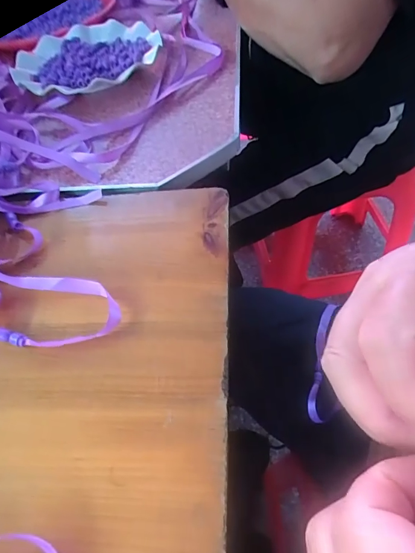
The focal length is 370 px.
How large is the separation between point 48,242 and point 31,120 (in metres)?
0.200

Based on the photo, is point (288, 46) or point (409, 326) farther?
point (288, 46)

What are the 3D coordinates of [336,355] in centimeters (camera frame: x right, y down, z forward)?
(4.8, 3.0, 13.6)

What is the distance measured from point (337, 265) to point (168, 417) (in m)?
1.087

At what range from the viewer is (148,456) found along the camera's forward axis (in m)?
0.188

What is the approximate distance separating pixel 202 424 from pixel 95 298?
115 mm

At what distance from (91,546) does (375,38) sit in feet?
1.864

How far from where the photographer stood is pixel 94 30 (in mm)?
535

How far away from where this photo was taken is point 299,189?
649mm

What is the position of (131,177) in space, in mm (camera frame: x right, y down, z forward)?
(-70, -91, 341)

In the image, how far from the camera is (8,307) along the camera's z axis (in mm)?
258

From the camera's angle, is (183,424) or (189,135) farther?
(189,135)

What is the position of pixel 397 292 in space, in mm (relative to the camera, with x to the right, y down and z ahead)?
(65, 5, 125)

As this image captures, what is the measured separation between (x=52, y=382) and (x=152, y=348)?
2.44 inches

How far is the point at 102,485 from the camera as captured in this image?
0.602ft

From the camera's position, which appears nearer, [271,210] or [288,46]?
[288,46]

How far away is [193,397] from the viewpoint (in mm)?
206

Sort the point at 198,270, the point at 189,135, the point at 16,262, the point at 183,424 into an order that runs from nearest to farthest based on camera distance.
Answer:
the point at 183,424, the point at 198,270, the point at 16,262, the point at 189,135

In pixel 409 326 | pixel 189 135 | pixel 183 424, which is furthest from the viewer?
pixel 189 135

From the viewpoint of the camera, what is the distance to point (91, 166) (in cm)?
34.8

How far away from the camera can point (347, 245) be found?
4.067 ft

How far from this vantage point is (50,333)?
0.242 m

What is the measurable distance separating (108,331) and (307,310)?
295 millimetres
